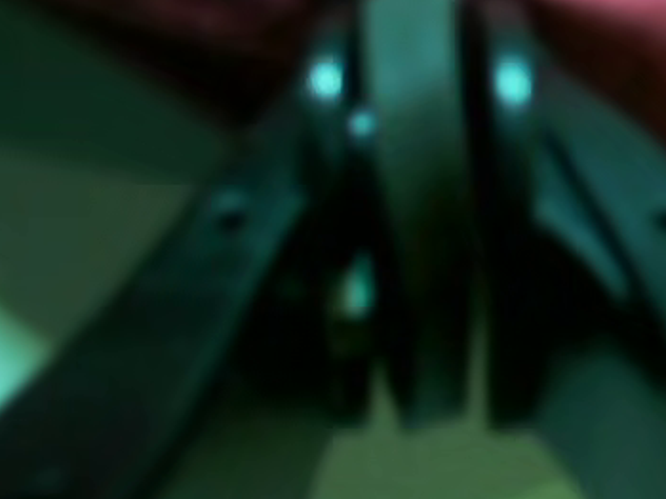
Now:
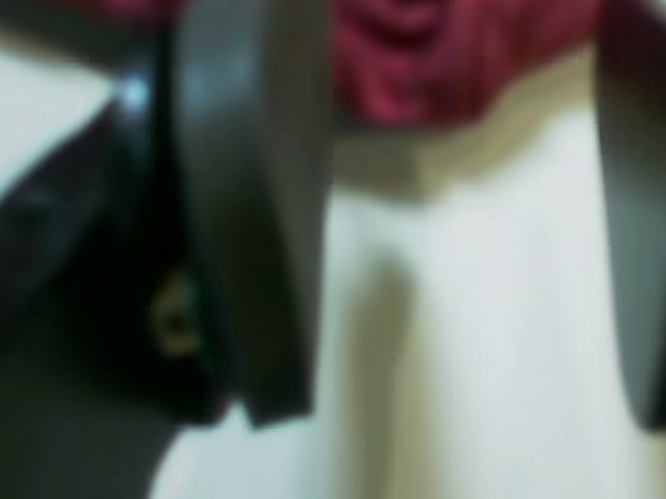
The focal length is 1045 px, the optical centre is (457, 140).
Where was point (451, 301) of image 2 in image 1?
out of view
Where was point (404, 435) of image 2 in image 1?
out of view
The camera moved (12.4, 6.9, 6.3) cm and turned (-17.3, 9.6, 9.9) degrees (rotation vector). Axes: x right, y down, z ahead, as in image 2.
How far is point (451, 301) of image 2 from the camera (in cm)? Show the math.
Match in image 1: out of view, so can't triangulate
Estimated depth ≈ 14.5 cm
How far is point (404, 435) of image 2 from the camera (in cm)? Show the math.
Match in image 1: out of view, so can't triangulate
Estimated depth ≈ 14.5 cm
